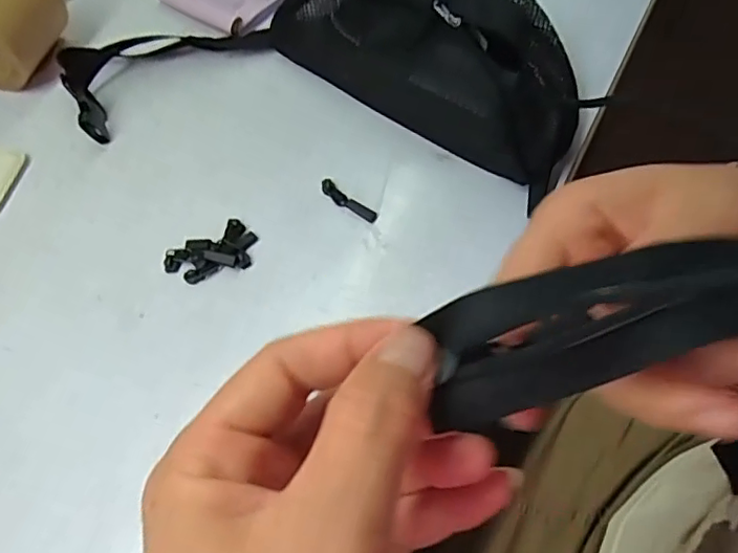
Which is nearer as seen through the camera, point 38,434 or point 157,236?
point 38,434

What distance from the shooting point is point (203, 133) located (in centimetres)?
51.5

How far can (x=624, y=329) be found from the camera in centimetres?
15.4

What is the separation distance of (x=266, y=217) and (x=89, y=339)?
152mm

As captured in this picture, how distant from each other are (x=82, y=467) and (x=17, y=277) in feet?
0.523

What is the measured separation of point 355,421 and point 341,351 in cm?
3.5

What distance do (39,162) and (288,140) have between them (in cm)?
21.0

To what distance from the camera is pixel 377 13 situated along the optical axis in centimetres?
48.2

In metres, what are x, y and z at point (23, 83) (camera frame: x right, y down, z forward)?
(-0.301, -0.169, 0.549)

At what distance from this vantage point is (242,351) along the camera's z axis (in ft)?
1.387

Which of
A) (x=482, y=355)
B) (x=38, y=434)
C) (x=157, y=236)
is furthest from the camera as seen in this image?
(x=157, y=236)

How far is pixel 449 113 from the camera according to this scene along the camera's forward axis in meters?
0.454

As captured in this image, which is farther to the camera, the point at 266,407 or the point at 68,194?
the point at 68,194

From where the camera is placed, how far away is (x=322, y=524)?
122mm

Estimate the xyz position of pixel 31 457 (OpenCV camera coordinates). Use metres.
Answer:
(-0.217, 0.117, 0.405)

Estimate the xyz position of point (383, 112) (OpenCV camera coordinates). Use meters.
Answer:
(0.012, -0.137, 0.505)

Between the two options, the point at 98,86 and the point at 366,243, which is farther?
the point at 98,86

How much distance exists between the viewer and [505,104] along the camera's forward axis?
42.2cm

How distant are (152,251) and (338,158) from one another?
0.522ft

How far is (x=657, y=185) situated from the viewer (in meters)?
0.200

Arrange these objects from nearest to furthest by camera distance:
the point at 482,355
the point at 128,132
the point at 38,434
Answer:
the point at 482,355, the point at 38,434, the point at 128,132

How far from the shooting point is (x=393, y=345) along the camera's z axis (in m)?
0.154

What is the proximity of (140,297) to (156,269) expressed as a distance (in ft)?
0.077
